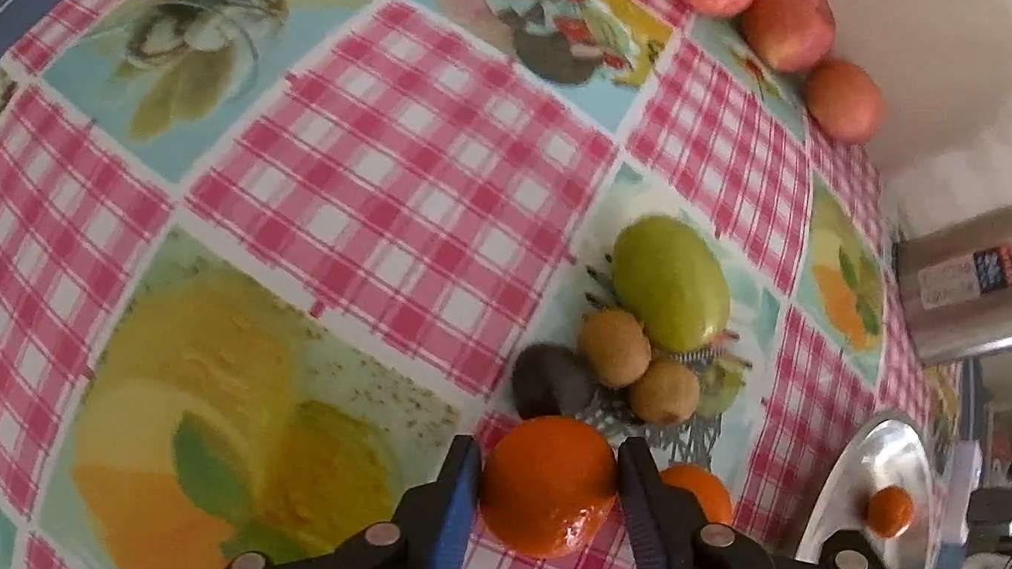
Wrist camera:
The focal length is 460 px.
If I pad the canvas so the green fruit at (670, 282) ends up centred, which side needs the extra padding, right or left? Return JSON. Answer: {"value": "right"}
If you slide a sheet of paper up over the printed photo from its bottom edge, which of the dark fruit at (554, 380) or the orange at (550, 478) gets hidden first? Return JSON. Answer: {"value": "the orange"}
